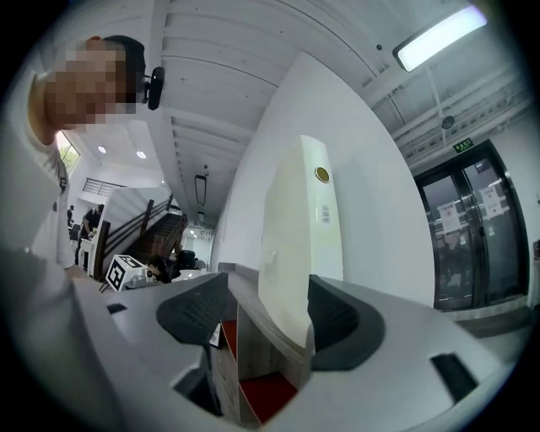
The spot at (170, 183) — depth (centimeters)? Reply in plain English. In camera coordinates, the spot at (170, 183) has a depth of 230.6 centimeters.
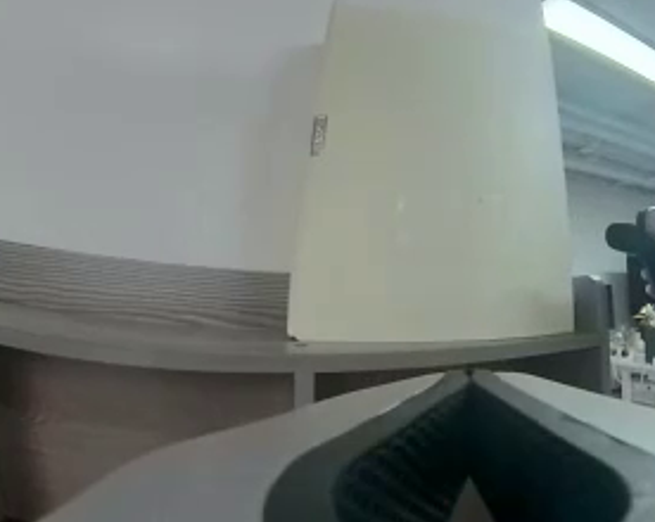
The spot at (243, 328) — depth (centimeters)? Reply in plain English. In camera coordinates, the spot at (243, 328) has a depth of 34.7 centimeters.
